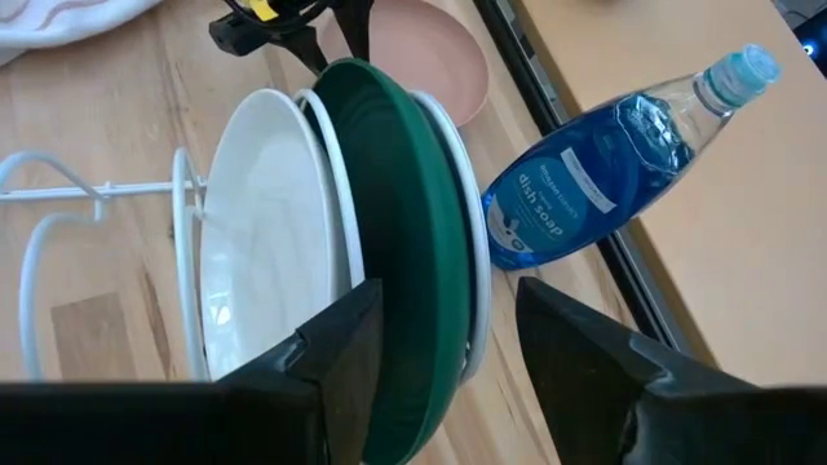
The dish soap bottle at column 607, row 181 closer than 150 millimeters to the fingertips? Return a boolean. False
